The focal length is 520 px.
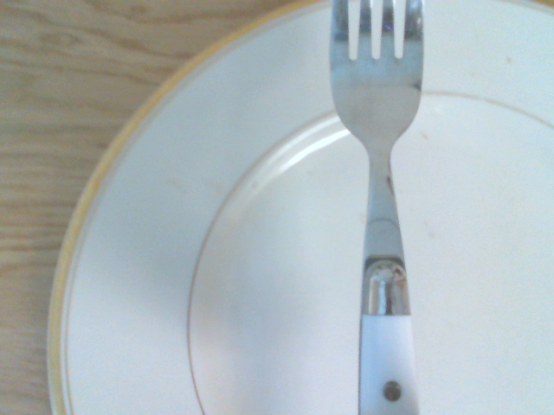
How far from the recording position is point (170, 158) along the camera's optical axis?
19.9 cm

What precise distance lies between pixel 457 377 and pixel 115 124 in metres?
0.167

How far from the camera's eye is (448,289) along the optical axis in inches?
8.00

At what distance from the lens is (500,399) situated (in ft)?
0.646

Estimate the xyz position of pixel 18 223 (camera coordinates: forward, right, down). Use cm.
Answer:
(21.3, -10.4, 0.6)

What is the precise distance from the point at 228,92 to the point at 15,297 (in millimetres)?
117

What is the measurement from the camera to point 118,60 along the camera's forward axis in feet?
0.723

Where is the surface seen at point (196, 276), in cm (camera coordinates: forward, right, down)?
(19.7, -3.0, 2.5)

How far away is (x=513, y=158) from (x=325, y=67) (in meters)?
0.085

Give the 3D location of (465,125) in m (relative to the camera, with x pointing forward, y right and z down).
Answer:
(0.215, 0.077, -0.034)

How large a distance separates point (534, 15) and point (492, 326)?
0.389ft

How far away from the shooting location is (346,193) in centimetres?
20.8

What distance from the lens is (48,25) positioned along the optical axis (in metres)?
0.222

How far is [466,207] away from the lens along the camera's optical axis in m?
0.209

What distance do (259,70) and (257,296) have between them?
0.284 ft

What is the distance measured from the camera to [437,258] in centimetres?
20.5

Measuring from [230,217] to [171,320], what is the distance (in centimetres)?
4.4

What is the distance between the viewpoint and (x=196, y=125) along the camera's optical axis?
0.200 metres
